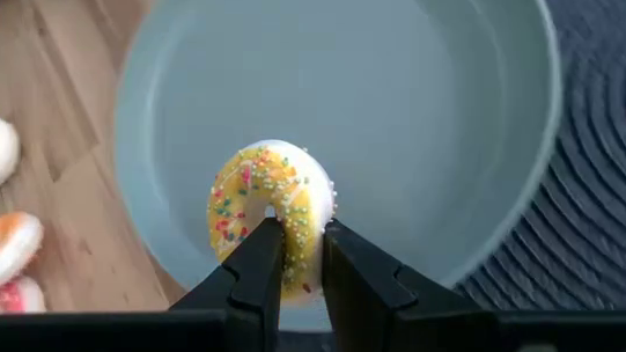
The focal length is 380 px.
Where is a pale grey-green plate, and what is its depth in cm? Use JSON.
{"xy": [435, 109], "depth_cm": 14.8}
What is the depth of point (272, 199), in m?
0.10
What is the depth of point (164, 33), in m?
0.21
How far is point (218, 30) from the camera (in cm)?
19.6
